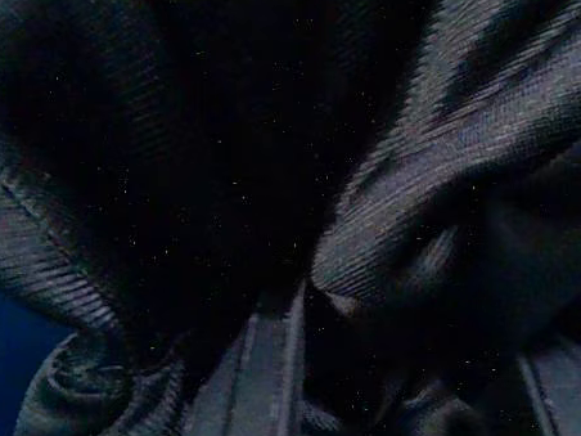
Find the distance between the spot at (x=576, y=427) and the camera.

Around 61 mm

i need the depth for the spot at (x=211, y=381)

Around 71 mm

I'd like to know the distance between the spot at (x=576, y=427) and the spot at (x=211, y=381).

Around 47 mm

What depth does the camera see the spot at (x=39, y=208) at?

Around 65 mm

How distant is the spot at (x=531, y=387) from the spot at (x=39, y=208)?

Around 66 mm

